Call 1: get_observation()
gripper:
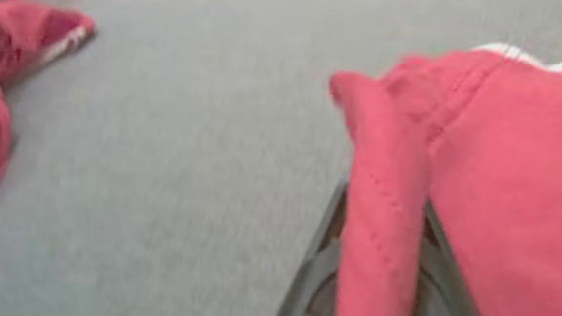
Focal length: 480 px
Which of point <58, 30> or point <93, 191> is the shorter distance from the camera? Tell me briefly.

Point <93, 191>, by the look of it.

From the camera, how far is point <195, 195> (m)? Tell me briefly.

The depth is 0.227 meters.

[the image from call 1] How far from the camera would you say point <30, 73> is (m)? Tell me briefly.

Somewhere near 0.411 meters.

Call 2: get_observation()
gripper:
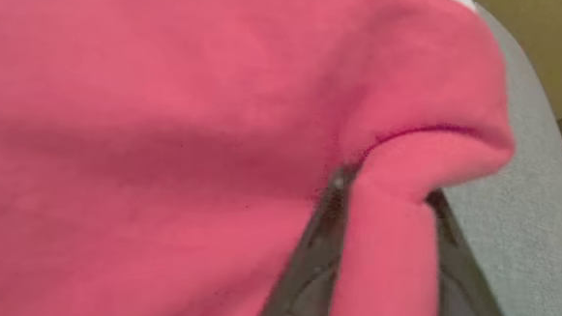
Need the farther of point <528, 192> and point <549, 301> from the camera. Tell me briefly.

Point <528, 192> is the more distant one.

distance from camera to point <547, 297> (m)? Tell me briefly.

The depth is 0.211 meters.

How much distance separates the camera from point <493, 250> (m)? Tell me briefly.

That's 0.212 meters.

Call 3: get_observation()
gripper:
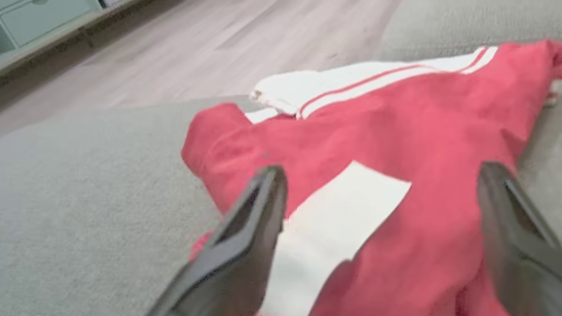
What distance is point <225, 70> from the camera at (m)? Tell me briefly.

It's 1.662 meters away.

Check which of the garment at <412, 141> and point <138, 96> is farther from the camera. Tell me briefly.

Point <138, 96> is more distant.

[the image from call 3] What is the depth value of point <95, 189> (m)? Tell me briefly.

0.381 meters.

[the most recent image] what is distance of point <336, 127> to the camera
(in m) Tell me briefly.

About 0.211 meters.

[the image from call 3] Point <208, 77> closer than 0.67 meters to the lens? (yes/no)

no

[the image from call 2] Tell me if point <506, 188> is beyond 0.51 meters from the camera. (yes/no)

no

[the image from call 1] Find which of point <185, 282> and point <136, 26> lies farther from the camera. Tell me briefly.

Farther: point <136, 26>

